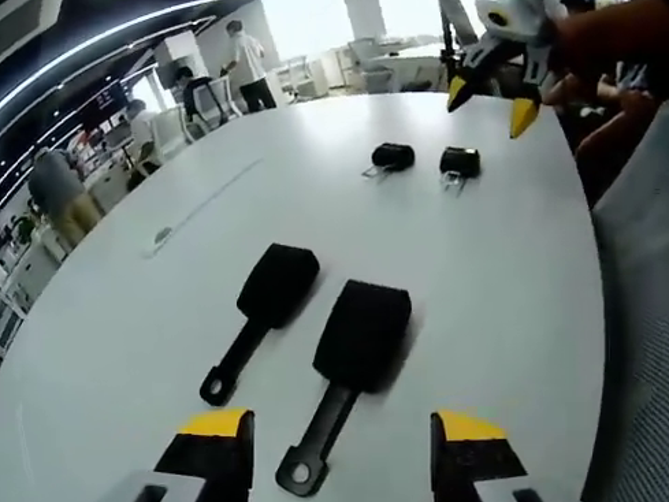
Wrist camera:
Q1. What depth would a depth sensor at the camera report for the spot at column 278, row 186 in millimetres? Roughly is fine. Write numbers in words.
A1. three hundred ninety-seven millimetres

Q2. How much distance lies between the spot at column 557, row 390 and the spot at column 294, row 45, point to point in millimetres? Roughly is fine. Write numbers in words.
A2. four thousand seven hundred seventy-six millimetres

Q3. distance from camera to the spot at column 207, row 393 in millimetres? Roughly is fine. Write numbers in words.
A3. one hundred eighty-nine millimetres

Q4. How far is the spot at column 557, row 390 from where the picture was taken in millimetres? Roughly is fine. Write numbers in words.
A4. one hundred twenty-seven millimetres

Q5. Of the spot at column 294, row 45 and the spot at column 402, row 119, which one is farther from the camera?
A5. the spot at column 294, row 45

